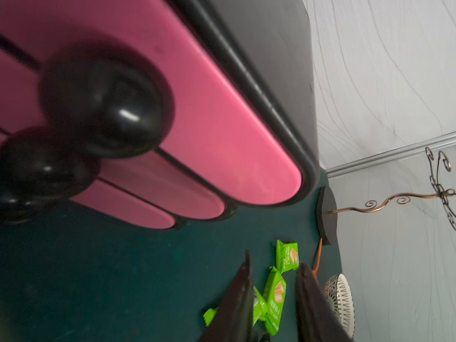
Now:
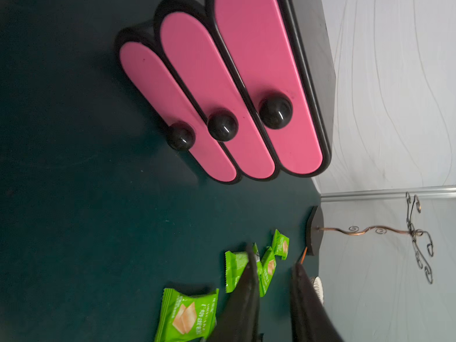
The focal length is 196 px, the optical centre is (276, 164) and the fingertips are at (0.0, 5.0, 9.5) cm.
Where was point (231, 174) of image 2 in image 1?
[169, 222]
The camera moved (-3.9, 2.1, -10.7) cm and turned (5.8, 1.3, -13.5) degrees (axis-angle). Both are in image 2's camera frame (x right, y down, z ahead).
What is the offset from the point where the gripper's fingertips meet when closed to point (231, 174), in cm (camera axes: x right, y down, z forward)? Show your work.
Same point in image 1: (169, 222)
Lens distortion: small
With the camera's turn undone = (169, 222) rotated by (-5.8, -1.3, 13.5) degrees = (146, 216)
Parallax in x = 146 - 231 = -85 px
Pixels from centre = 146 - 276 = -130 px
Depth = (focal length · move right - pixels from centre · move ahead) / parallax = (196 · (-3.9) - (-130) · (-10.7)) / (-85) = (-764.4 - 1391) / (-85) = -2155.4 / (-85) = 25.4 cm
Right of the camera = (x - centre x) · depth / focal length = (231 - 276) · 25.4 / 196 = -5.8 cm
Down from the camera = (y - centre y) · depth / focal length = (174 - 164) · 25.4 / 196 = 1.3 cm
From the fingertips = (right, down, depth) - fingertips = (-5.8, 1.3, 25.4) - (0.0, 5.0, 9.5) = (-5.8, -3.7, 15.9) cm
If I closed now, would that point be between the fingertips? no
